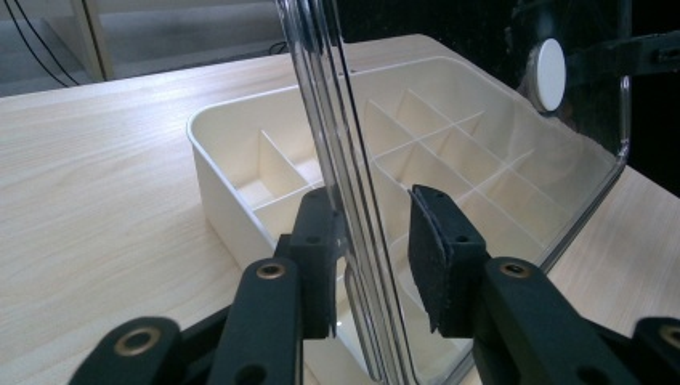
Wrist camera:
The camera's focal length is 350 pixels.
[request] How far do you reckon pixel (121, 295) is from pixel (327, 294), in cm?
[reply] 18.1 cm
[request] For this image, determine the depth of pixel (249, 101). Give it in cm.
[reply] 23.4 cm
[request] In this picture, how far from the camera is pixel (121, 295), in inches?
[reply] 8.0 in
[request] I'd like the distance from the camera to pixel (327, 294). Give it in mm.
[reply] 77 mm
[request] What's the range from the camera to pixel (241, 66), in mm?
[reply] 395 mm
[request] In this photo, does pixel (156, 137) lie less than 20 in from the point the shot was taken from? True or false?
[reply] true
